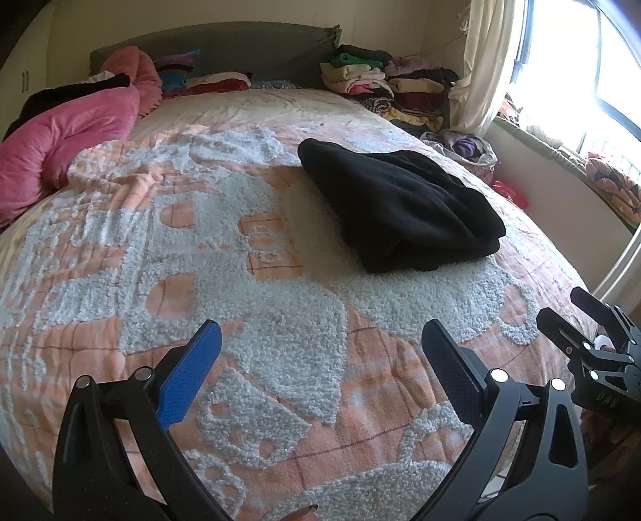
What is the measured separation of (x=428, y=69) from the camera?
1373 mm

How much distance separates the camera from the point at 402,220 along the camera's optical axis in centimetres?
19.6

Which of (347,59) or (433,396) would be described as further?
(347,59)

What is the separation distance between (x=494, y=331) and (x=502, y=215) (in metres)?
0.31

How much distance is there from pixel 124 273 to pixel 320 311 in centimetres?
17.9

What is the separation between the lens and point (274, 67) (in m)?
1.47

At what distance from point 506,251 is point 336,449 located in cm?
32.9

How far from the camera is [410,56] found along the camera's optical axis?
1435 mm

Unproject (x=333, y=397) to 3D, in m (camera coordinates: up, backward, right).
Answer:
(-0.087, -0.134, 0.008)

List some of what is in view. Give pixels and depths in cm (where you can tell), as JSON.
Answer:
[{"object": "black garment", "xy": [397, 204], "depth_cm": 20.9}, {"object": "pink duvet", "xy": [64, 132]}]

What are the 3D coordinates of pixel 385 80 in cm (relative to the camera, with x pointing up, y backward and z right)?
(123.1, -137.6, 46.3)

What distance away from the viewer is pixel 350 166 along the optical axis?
9.86 inches

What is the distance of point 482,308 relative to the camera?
203 mm

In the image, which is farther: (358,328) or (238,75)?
(238,75)

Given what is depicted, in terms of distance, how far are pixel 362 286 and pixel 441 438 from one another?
135mm

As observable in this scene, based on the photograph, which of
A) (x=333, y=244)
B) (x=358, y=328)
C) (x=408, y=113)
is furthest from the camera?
(x=408, y=113)

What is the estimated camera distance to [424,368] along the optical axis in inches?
6.03

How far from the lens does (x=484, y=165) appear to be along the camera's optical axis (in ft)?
3.88
